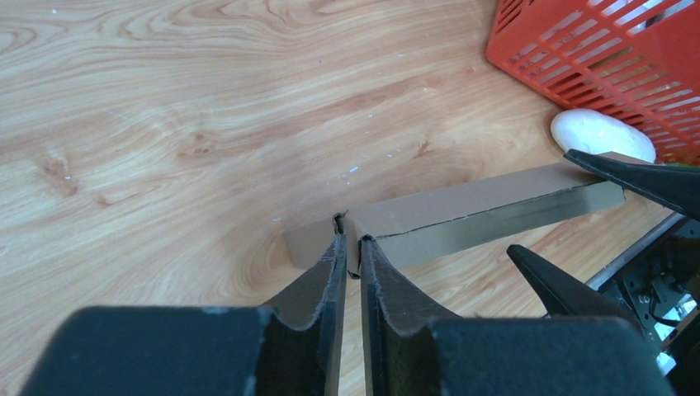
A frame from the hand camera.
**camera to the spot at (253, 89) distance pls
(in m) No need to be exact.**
About 0.29m.

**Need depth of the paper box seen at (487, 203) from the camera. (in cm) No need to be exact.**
About 19cm.

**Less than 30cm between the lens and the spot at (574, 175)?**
Yep.

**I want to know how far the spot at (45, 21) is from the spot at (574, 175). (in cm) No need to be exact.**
About 37cm.

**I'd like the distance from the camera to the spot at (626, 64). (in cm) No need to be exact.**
About 32cm.

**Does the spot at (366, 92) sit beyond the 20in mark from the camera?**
Nope.

